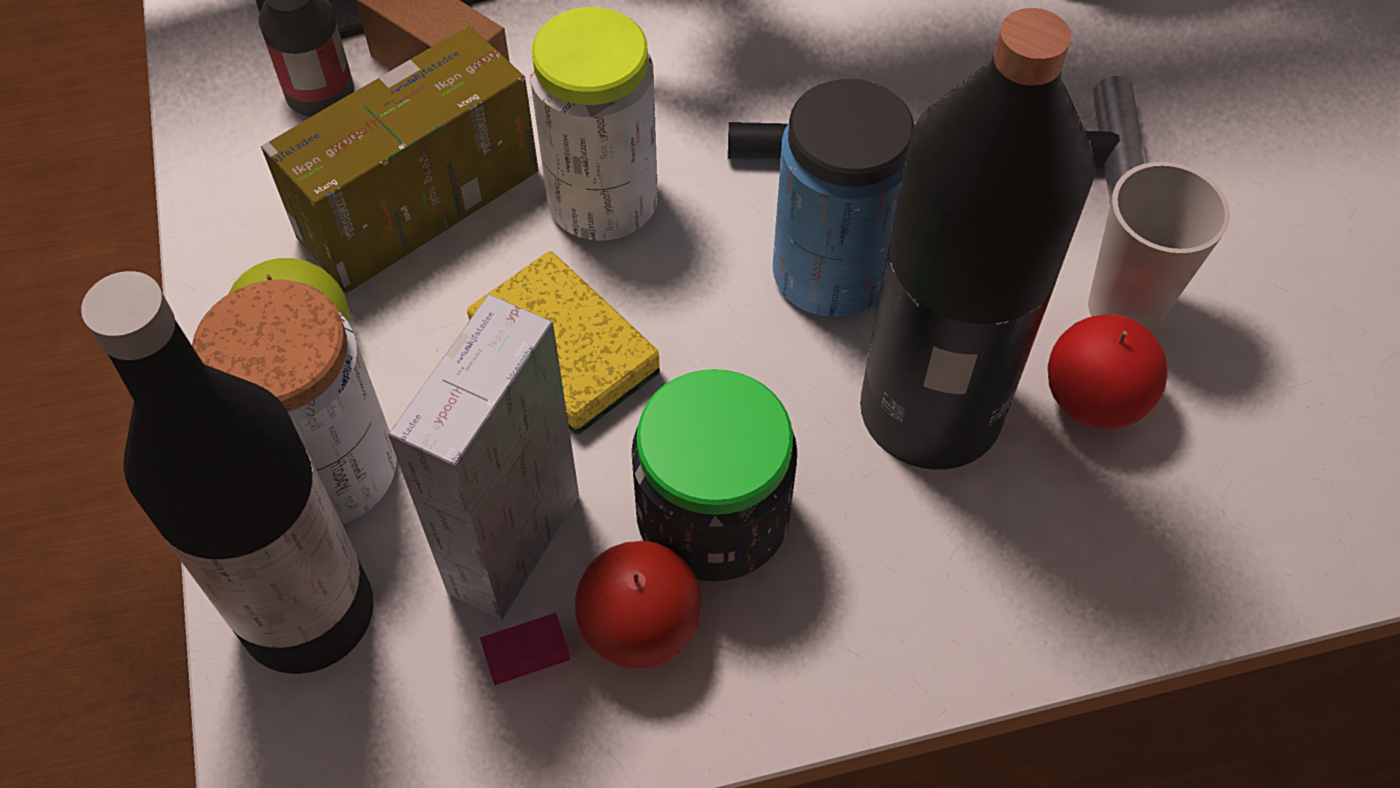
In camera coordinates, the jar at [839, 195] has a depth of 79.9cm.
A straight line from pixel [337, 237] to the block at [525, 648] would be 28.4cm long.
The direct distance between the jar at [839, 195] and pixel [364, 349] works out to 31.5cm.
